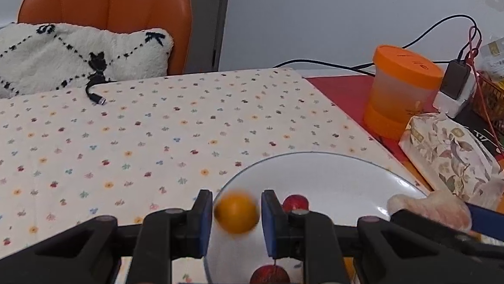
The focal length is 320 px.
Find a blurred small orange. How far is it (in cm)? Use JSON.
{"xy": [236, 216], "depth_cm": 14.5}
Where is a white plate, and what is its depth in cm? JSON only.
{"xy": [331, 174], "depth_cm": 27.4}
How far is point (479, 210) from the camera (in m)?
0.176
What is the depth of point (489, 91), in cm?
50.5
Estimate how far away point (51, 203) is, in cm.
22.9
